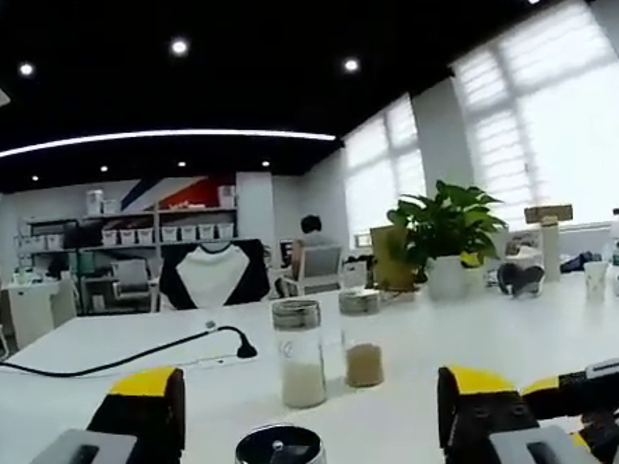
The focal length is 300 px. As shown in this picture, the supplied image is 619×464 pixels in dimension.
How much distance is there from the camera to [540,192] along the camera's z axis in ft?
5.653

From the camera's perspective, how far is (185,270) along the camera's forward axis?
3.782 ft

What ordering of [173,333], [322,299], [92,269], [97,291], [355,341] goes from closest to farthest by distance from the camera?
[355,341], [173,333], [322,299], [92,269], [97,291]

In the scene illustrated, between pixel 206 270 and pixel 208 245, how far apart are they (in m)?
0.121

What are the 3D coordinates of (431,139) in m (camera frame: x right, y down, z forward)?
(1.256, -0.974, 2.757)

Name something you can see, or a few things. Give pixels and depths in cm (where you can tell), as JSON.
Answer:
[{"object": "potted plant", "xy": [450, 234], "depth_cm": 79.9}, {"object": "black cable", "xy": [122, 359]}]

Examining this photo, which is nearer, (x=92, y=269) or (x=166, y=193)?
(x=92, y=269)

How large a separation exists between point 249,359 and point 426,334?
0.332m

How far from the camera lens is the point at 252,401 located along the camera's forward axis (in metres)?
0.312

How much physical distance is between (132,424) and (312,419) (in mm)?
257

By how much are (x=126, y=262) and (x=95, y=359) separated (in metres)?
4.267

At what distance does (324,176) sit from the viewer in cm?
506.3

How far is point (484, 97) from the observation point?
210.1 centimetres

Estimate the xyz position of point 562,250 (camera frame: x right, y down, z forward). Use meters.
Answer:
(1.791, 0.114, 1.501)

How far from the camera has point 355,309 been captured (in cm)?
34.1

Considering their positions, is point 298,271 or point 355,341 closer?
point 355,341

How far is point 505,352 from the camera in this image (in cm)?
34.4

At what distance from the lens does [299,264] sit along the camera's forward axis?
2.597 metres
